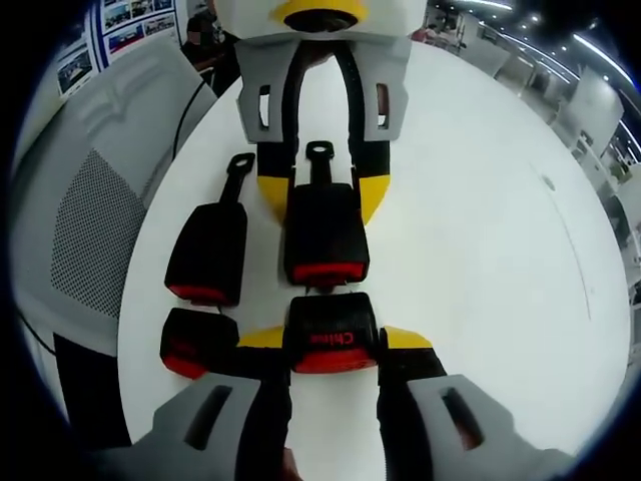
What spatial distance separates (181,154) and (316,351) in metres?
0.282

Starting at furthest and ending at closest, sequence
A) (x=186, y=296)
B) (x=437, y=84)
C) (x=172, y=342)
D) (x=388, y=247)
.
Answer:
1. (x=437, y=84)
2. (x=388, y=247)
3. (x=186, y=296)
4. (x=172, y=342)

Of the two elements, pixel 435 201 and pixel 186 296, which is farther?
pixel 435 201

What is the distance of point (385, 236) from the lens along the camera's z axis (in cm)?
16.6

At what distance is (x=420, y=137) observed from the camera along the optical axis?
0.738 feet

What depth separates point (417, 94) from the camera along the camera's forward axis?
11.13 inches

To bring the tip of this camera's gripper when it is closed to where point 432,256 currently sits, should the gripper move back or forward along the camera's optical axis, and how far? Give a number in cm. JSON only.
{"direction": "forward", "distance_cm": 3.2}

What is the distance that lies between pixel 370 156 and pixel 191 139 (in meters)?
0.265

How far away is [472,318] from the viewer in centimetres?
13.1

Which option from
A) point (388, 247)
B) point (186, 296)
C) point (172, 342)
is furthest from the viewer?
point (388, 247)

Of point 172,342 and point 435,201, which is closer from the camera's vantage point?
point 172,342

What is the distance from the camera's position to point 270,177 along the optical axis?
0.403 ft

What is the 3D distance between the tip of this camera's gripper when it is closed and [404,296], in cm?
5.9

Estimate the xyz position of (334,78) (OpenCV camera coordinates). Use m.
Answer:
(0.014, -0.300, 0.307)

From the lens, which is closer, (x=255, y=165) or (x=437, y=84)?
(x=255, y=165)

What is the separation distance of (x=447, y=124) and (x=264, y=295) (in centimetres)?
32.4

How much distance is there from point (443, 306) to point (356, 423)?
0.104 meters

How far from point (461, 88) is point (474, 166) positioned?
1.070 feet

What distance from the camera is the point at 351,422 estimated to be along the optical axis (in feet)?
0.319

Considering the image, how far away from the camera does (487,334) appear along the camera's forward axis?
0.405ft

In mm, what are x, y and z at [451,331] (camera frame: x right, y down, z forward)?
(92, 66, 127)

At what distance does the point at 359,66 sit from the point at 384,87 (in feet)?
0.061

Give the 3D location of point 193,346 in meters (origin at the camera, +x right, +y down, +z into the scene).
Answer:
(-0.074, 0.058, 0.091)

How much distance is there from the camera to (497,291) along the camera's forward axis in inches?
5.59

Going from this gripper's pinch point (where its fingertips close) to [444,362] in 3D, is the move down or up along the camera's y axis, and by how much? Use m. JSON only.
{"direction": "down", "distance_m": 0.024}

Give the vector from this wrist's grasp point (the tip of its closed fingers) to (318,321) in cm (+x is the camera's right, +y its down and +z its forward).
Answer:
(-0.8, -1.8, -1.3)

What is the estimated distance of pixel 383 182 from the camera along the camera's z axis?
131 millimetres
